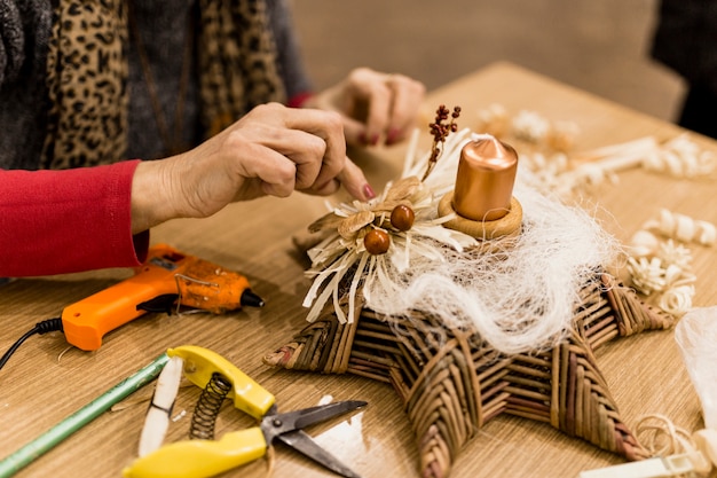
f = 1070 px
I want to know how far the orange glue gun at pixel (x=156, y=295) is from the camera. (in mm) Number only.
700
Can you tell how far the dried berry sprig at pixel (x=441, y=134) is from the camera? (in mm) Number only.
659
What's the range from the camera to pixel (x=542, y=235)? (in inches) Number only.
25.9
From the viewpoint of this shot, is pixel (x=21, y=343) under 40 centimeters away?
no
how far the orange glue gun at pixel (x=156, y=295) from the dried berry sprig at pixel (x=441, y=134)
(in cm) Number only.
21.4
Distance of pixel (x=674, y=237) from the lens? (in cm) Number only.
80.3
